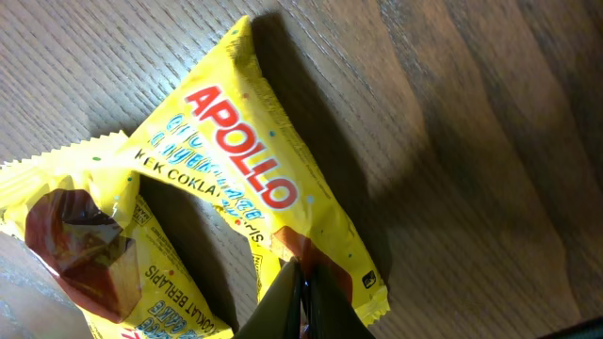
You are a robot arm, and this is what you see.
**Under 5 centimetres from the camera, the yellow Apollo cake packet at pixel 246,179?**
Nope

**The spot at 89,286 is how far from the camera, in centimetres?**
9.4 centimetres

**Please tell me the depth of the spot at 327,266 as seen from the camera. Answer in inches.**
3.7 inches

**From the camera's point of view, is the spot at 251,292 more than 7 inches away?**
Nope

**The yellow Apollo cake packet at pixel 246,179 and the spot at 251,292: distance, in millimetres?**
69 millimetres

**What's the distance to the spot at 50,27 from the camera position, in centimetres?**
10.4 centimetres

